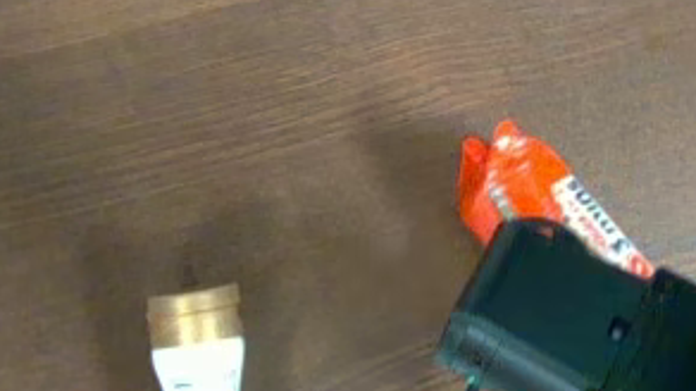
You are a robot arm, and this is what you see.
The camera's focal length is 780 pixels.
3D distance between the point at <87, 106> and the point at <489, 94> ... 10 inches
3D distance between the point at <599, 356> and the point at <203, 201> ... 11 inches
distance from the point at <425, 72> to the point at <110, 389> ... 11 inches
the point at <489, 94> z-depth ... 20 inches
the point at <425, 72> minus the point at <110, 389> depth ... 3 inches
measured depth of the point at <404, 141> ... 19 inches
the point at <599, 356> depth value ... 9 inches
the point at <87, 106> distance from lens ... 18 inches
